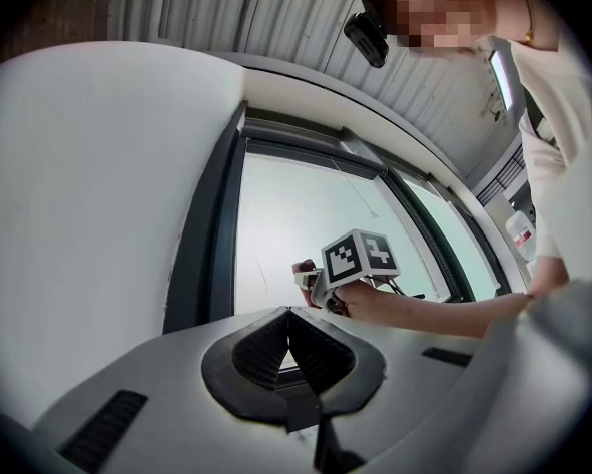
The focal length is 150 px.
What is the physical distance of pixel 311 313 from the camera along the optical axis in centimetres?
9.6

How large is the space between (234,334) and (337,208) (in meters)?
0.57

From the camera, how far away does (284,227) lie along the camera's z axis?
0.44m

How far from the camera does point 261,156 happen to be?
633 millimetres

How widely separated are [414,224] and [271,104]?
1318mm

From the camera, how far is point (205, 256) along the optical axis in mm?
213

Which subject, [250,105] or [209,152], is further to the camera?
[250,105]

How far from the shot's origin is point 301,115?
3.581ft

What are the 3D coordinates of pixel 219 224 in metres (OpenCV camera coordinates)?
(-0.147, -0.023, 0.272)

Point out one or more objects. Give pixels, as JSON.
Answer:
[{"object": "glass", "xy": [307, 239]}]

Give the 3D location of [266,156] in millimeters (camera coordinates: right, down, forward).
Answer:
(-132, -371, 638)

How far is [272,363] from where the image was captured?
85 mm

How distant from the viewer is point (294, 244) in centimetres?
41.6

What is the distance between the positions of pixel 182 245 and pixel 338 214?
1.644 ft

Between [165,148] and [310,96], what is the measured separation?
1377mm

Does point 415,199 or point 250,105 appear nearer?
point 415,199

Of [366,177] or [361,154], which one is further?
[361,154]

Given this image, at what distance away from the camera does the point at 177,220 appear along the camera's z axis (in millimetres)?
197
